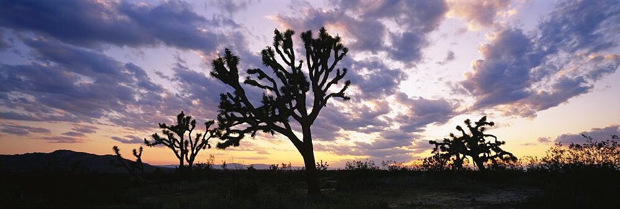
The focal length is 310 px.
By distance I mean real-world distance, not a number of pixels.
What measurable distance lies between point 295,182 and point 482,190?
1167 cm

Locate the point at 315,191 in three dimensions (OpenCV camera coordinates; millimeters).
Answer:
(260, 3860, 13836)

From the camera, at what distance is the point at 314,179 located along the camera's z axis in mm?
14062

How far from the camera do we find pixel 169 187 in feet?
68.0

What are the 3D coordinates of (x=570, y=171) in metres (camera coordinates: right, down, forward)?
(9.68, 2.49, 11.66)

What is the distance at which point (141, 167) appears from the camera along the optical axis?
25.0m

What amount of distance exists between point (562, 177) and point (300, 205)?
9.68m

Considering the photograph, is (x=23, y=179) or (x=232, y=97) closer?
(x=23, y=179)

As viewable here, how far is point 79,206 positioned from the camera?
412 inches

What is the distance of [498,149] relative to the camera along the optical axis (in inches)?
823

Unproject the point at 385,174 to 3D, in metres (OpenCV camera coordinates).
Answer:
(4.91, 4.53, 20.27)

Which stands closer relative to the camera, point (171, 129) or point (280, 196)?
point (280, 196)

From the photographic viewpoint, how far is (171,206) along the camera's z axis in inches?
360

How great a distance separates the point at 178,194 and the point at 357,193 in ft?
33.2

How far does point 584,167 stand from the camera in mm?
11383

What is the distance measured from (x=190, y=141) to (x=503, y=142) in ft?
84.3

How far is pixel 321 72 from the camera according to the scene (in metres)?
15.6

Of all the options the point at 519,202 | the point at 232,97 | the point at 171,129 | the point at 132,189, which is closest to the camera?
the point at 519,202

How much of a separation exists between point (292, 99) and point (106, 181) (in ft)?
32.6

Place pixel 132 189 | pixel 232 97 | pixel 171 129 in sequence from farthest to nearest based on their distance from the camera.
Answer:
1. pixel 171 129
2. pixel 132 189
3. pixel 232 97

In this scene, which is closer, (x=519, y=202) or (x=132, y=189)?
(x=519, y=202)

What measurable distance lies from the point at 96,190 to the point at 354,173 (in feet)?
47.3

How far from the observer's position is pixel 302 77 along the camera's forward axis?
609 inches
